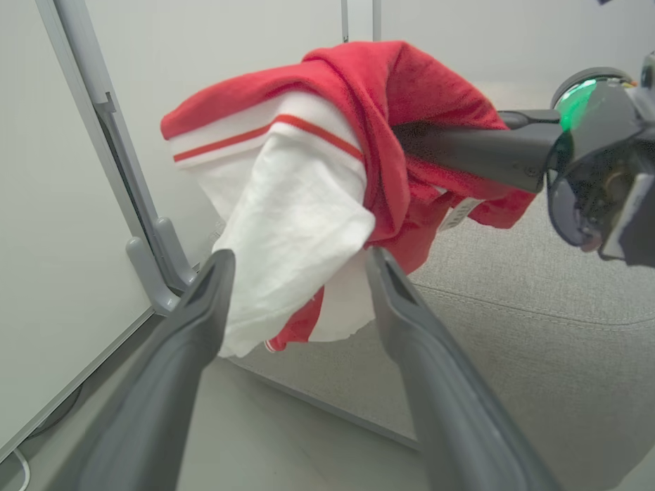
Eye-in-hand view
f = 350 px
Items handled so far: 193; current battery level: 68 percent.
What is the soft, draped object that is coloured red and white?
A piece of fabric

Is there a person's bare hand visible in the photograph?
No, there is no bare hand visible in the photograph.

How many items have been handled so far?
So far, 193 items have been handled.

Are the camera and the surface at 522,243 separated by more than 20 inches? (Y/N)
N

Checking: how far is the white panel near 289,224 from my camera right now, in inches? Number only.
5.2

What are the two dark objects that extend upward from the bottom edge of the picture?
They are the fingers of a gripper.

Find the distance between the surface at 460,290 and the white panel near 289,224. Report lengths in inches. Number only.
9.9

